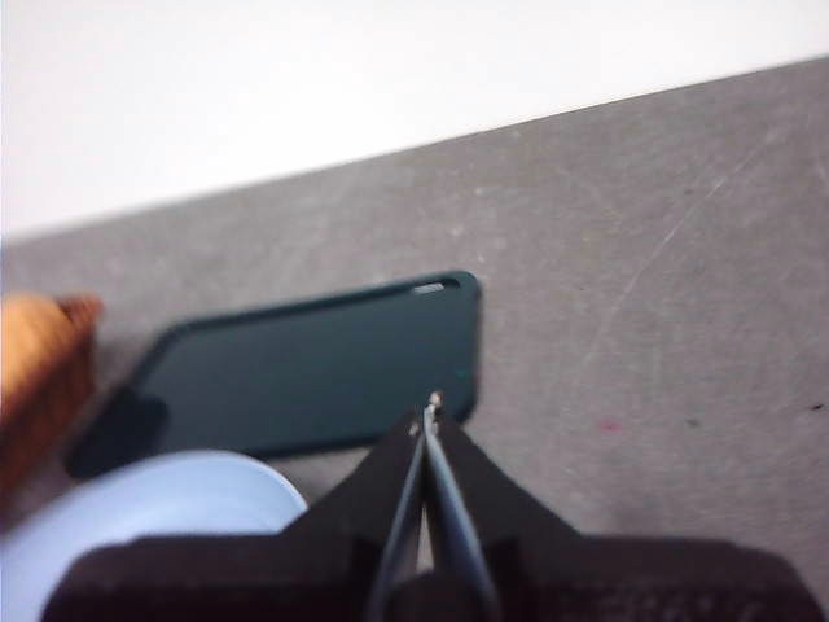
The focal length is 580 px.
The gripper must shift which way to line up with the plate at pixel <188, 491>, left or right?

left

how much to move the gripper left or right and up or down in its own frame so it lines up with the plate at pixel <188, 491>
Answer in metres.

left 0.128, then down 0.135

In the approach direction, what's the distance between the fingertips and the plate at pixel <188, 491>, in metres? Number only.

0.156

